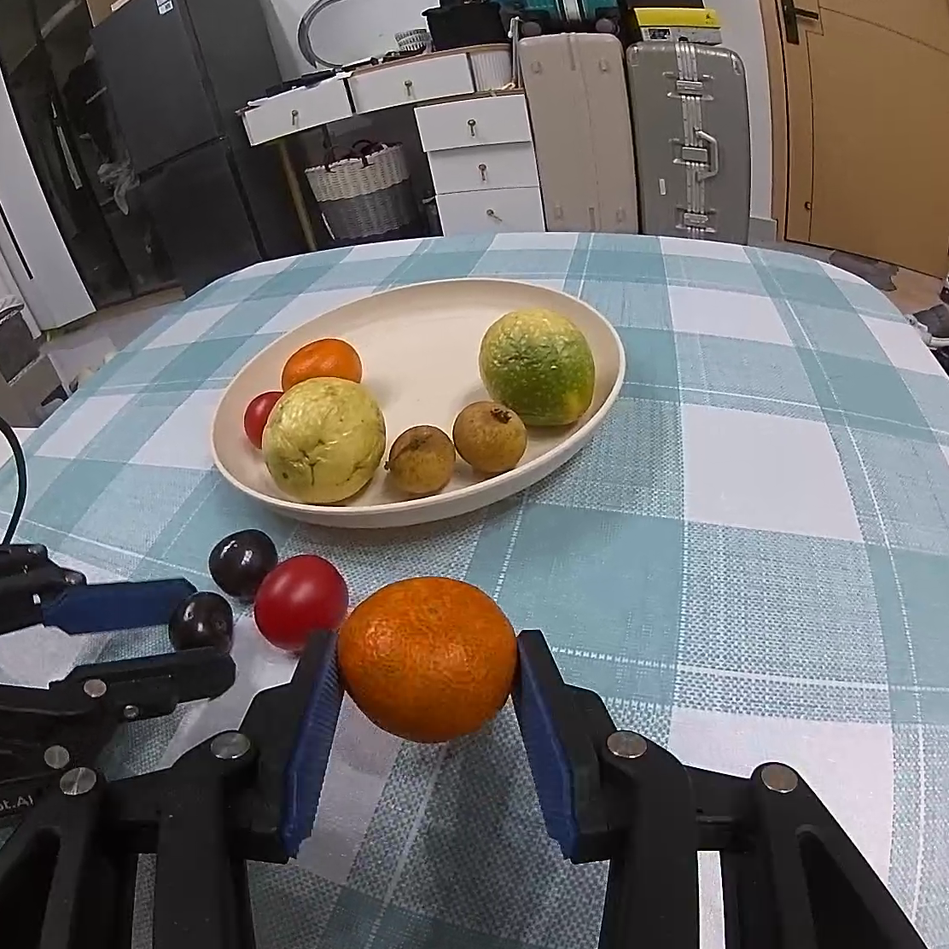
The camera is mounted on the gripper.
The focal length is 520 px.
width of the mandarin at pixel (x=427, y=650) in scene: 3.7 cm
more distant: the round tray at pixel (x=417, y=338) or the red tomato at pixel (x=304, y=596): The round tray
